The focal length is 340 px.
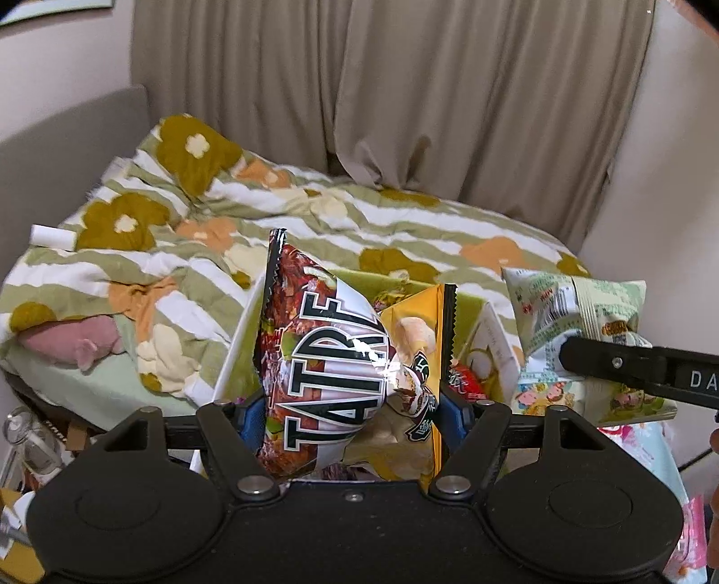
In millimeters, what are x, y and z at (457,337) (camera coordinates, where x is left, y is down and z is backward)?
(-121, 29, -382)

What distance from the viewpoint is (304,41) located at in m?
0.92

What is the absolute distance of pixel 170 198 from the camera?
862mm

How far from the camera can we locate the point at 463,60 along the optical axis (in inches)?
36.49

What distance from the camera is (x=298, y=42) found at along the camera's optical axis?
0.93 meters

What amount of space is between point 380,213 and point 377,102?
447 millimetres

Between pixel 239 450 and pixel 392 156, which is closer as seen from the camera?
pixel 239 450

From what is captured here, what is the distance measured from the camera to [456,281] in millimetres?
853

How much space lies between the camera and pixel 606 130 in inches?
38.53

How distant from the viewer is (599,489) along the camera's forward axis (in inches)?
1.90

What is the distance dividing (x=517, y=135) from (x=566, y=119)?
9.51 inches

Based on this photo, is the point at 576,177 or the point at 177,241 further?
the point at 576,177

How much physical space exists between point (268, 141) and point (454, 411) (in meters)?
1.43

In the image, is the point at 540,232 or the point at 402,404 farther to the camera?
the point at 540,232

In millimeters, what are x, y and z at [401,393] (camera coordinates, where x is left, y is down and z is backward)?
(-16, 27, -111)

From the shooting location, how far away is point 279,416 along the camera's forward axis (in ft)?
0.36

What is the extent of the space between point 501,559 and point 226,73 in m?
1.49

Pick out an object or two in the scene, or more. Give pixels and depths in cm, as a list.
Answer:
- yellow bag [423,342]: 13.2 cm
- dark red bag [315,360]: 11.3 cm
- open green box [479,306]: 35.5 cm
